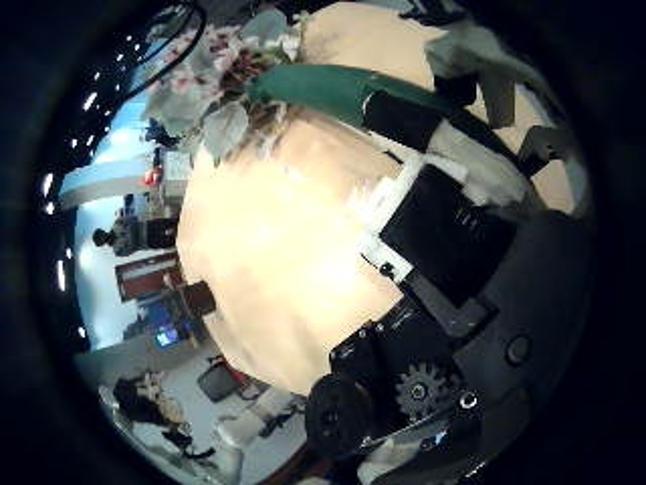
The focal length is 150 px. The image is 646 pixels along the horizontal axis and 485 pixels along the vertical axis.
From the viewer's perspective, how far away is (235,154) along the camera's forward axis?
0.242 meters

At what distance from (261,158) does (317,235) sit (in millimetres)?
149

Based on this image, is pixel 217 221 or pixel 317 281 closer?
pixel 317 281

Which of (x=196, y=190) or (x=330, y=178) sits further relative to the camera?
(x=196, y=190)

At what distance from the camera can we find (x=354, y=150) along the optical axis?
140 millimetres

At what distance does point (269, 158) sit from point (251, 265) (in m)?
0.184

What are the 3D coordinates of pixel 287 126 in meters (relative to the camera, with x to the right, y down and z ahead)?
(-0.042, -0.153, 0.175)

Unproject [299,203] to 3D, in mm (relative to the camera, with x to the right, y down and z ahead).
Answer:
(-23, -45, 185)

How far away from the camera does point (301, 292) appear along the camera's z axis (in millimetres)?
208

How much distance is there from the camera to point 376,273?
151 millimetres

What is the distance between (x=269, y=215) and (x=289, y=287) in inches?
4.40

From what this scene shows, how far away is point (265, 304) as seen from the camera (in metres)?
0.261

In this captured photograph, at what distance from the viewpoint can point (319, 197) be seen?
170 millimetres

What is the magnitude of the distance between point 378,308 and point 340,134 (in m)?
0.196

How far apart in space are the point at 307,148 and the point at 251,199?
125mm

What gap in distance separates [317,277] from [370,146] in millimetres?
161

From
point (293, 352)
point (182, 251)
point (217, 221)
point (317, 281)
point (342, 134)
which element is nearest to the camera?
point (342, 134)

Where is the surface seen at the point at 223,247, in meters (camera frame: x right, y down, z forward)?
(-0.217, 0.020, 0.312)

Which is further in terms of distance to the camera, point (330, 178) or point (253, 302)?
point (253, 302)

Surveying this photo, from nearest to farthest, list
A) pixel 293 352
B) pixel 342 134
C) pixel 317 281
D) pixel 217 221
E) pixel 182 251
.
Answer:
pixel 342 134
pixel 317 281
pixel 293 352
pixel 217 221
pixel 182 251

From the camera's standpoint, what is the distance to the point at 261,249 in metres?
0.238

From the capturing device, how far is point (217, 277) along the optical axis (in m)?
0.367

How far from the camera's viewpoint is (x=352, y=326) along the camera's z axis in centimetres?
17.5
